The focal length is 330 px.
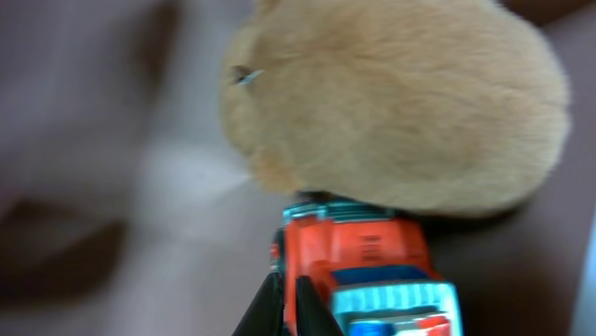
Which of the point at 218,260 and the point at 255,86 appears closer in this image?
the point at 255,86

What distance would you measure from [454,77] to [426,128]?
0.013 m

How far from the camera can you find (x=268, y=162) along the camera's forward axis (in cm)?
9.1

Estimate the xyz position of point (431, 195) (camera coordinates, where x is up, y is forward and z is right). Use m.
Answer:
(-0.007, 0.086, 0.035)

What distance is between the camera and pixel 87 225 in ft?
0.462

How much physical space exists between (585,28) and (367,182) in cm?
7.9

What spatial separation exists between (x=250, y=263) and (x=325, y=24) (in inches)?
4.52

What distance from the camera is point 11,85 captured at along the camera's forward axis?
0.135 meters

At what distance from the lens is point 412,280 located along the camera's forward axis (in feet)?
0.323

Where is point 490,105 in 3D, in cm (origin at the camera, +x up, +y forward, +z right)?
(1.4, 7.5, 4.4)

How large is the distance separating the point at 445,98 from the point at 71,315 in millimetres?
169

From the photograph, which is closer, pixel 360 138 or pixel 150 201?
pixel 360 138

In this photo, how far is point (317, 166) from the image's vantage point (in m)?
0.083

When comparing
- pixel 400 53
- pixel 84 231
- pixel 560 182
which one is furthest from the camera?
pixel 84 231

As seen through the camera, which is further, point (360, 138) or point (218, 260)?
point (218, 260)

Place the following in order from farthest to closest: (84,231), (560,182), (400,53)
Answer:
(84,231), (560,182), (400,53)

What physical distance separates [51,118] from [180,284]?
9.1cm

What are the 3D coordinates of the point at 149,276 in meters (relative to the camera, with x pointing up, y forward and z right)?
(-0.049, 0.146, -0.067)

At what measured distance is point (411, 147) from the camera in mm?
77

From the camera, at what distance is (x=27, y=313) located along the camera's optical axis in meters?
0.138

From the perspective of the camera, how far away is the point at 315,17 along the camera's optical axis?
0.073m

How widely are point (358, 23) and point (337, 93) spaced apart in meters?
0.016

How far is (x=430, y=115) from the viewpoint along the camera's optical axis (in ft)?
0.244
